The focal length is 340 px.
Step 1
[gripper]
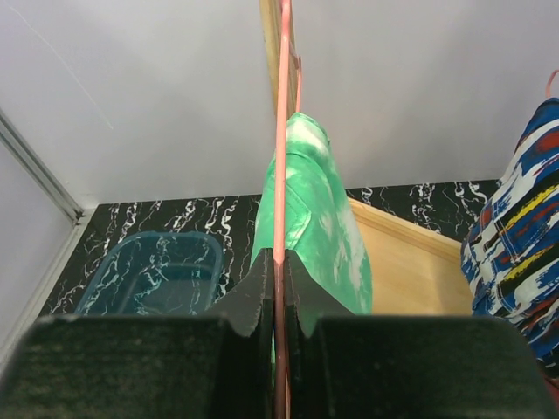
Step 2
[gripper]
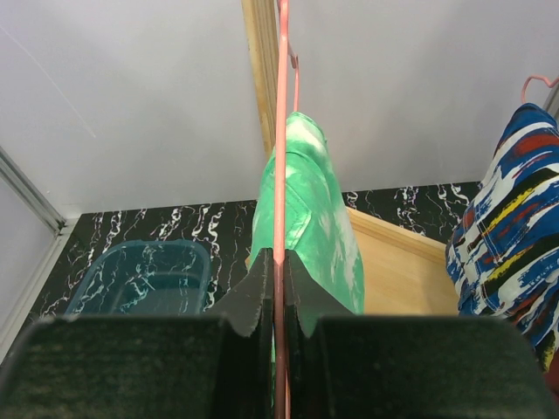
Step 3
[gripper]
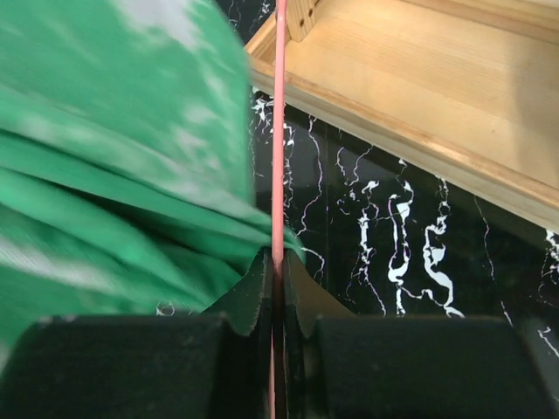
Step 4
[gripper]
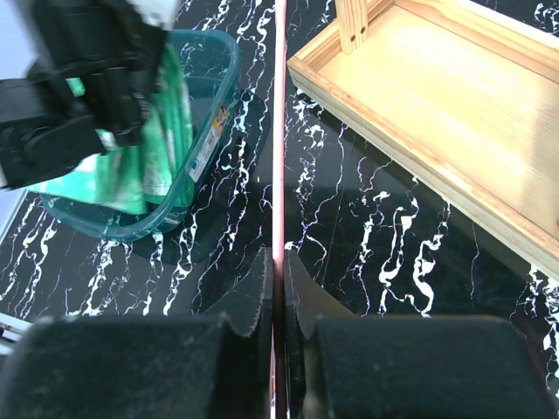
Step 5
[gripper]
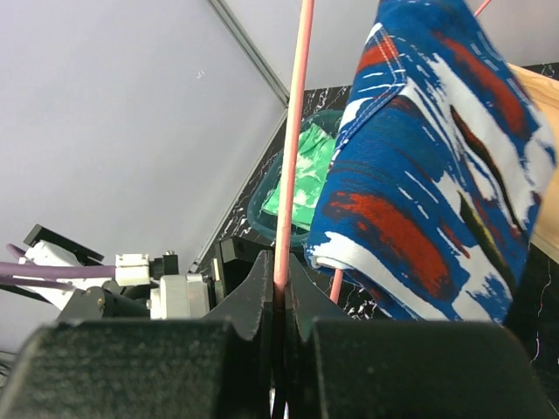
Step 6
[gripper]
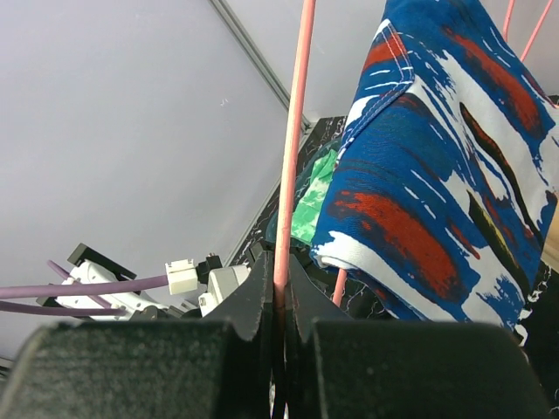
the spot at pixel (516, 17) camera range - 643mm
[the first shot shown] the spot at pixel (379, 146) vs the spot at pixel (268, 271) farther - the spot at pixel (379, 146)
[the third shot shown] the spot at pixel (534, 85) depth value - 403mm
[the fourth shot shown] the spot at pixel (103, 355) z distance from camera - 31mm
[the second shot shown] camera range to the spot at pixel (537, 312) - 382mm
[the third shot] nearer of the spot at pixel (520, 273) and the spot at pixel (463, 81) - the spot at pixel (520, 273)
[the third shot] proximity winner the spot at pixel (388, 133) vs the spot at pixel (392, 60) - the spot at pixel (388, 133)
